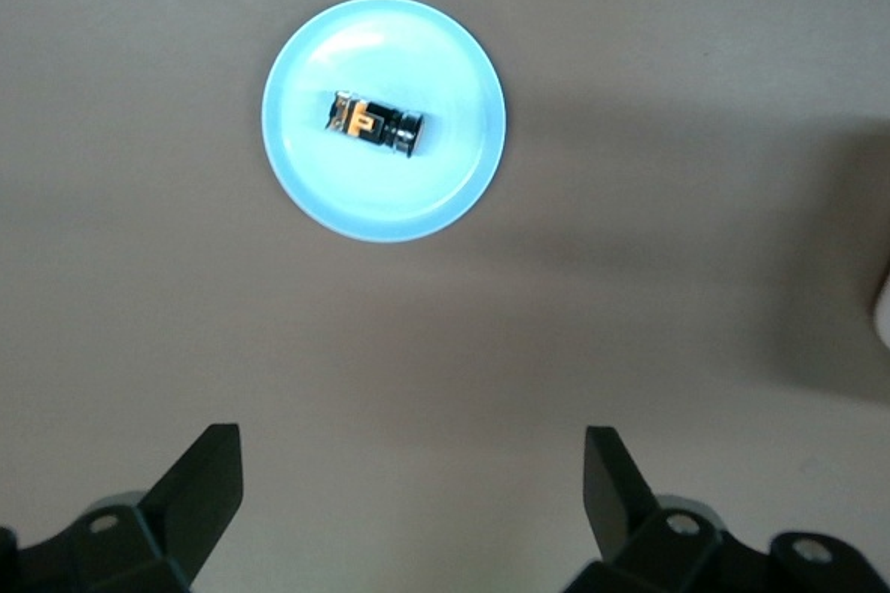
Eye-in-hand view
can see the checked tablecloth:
False.
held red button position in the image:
No held red button visible.
